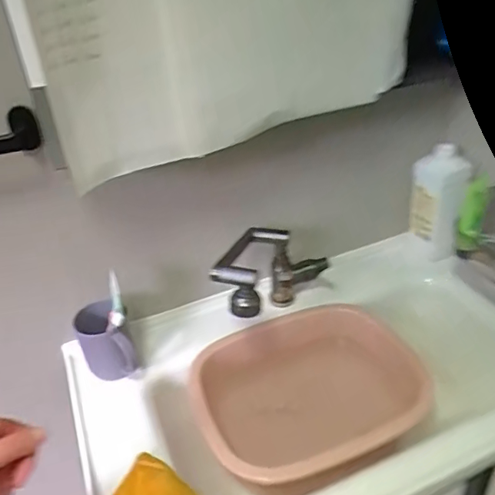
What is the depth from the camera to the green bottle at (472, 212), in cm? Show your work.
Opposite edges: (481, 174), (463, 251)
Real size parallel to the image plane ≈ 13.0 cm
Size in the image = √((481 − 463)² + (251 − 174)²) = 79 px
Focal length ≈ 490 px
Distance from the camera = focal length × real size ÷ size in the image = 490 × 13.0 ÷ 79 = 80.6 cm
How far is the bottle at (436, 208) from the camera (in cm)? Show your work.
Opposite edges: (456, 145), (429, 257)
Real size parallel to the image plane ≈ 21.5 cm
Size in the image = √((456 − 429)² + (257 − 145)²) = 115 px
Distance from the camera = focal length × real size ÷ size in the image = 490 × 21.5 ÷ 115 = 91.6 cm
